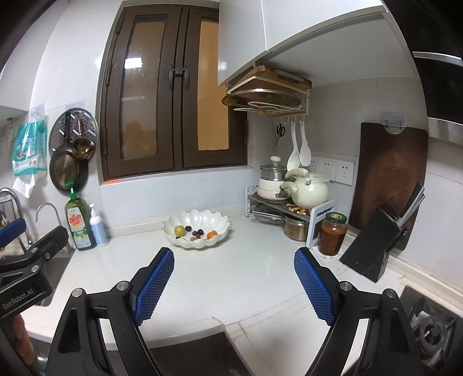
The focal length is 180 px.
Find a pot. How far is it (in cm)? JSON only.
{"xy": [309, 189], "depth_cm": 62.9}
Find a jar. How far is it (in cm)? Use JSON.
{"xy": [333, 229], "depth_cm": 54.0}
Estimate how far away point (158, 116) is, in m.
0.73
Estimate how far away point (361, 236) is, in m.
0.45
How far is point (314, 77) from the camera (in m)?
0.53
